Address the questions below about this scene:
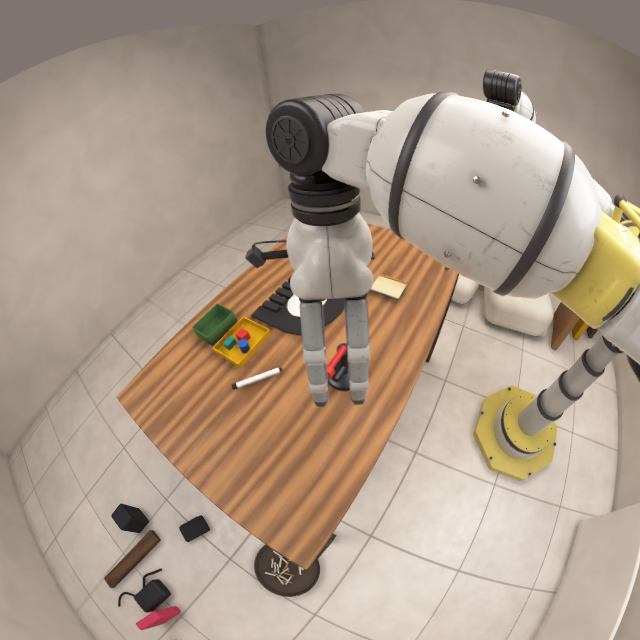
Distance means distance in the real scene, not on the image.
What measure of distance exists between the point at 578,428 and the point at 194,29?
442.3 cm

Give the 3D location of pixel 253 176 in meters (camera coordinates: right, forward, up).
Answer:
(-0.788, 2.957, 1.699)

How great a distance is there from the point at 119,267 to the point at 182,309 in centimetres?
72.0

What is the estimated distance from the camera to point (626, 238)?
10.7 centimetres

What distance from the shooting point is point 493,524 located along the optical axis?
3.156 feet

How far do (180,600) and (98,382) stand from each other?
173.0 centimetres

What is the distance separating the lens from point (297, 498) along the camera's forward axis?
55.5cm

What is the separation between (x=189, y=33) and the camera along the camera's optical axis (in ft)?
4.500

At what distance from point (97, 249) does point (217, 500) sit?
2.232m

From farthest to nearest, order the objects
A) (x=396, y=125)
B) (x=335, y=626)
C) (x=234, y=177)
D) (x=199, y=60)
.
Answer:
(x=234, y=177) → (x=199, y=60) → (x=335, y=626) → (x=396, y=125)

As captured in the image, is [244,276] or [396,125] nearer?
[396,125]

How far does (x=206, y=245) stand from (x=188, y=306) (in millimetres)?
892

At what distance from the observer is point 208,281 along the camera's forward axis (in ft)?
8.034

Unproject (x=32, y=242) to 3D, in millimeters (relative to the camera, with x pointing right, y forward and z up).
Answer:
(-2101, 1211, 566)

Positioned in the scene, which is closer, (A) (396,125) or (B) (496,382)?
(A) (396,125)

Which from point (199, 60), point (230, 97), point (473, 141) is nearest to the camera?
point (473, 141)

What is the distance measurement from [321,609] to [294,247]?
149.7 centimetres

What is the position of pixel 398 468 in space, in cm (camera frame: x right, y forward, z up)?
(40.5, 126.7, -76.6)

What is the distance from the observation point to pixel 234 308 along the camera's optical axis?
3.271ft

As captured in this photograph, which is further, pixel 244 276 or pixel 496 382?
pixel 496 382

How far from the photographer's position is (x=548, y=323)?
1523 millimetres

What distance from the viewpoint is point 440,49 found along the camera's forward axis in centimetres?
139.3

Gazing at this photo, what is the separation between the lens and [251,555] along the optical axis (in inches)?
39.39
